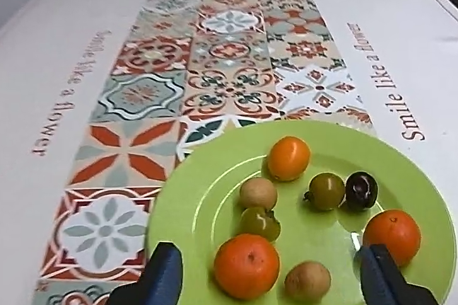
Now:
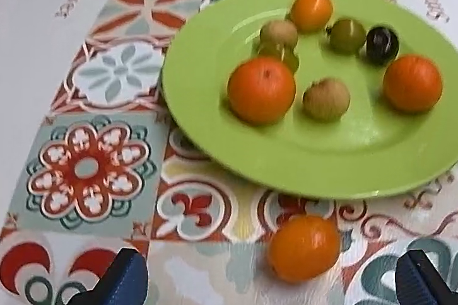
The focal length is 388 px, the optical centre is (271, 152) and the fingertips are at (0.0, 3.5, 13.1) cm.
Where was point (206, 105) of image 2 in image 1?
[195, 282]
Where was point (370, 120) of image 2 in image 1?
[352, 284]
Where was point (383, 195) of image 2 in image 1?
out of view
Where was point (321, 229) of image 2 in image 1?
out of view
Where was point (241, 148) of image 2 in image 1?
out of view
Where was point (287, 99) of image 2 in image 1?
[272, 276]
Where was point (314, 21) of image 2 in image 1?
[292, 171]
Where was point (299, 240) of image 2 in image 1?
out of view
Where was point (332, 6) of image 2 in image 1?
[309, 151]
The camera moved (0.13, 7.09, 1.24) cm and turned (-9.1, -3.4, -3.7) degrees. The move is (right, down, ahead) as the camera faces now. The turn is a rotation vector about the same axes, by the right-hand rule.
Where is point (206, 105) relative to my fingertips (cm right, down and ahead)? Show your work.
In image 1: (195, 282)
Lens distortion: too large to triangulate
Depth by eye ≈ 23.4 cm
Right of the camera = (x - centre x) · depth / focal length = (206 - 271) · 23.4 / 388 = -3.9 cm
Down from the camera = (y - centre y) · depth / focal length = (105 - 152) · 23.4 / 388 = -2.8 cm
Offset = (right, down, depth) - fingertips = (-3.9, -2.8, 23.4) - (0.0, 3.5, 13.1) = (-3.9, -6.3, 10.3) cm
Is that point where the fingertips would close? no
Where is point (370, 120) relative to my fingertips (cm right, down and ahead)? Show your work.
In image 1: (352, 284)
Lens distortion: too large to triangulate
Depth by eye ≈ 24.5 cm
Right of the camera ≈ 6.4 cm
Down from the camera ≈ -2.0 cm
Offset = (right, down, depth) - fingertips = (6.4, -2.0, 24.5) - (0.0, 3.5, 13.1) = (6.4, -5.5, 11.4) cm
Is that point where the fingertips would close? no
